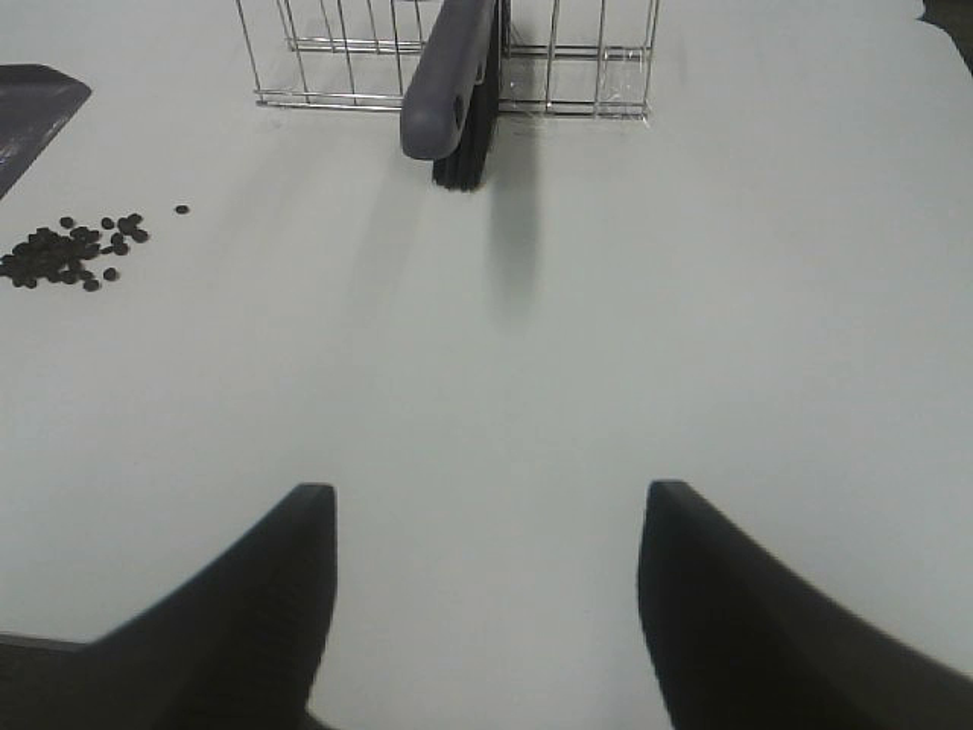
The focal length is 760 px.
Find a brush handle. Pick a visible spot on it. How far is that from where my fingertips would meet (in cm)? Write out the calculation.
Where the fingertips would meet: pixel (488, 536), depth ≈ 12.0 cm
Brush handle: pixel (453, 57), depth ≈ 37.1 cm
Forward = object depth - fingertip depth = 37.1 - 12.0 = 25.1 cm
Right of the fingertips ≈ -1.6 cm
Down from the fingertips ≈ -16.8 cm
Straight-line distance = √(forward² + right² + down²) = √(25.1² + (-1.6)² + (-16.8)²) = 30.2 cm
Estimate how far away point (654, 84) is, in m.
0.597
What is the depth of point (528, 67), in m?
0.617
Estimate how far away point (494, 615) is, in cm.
33.8
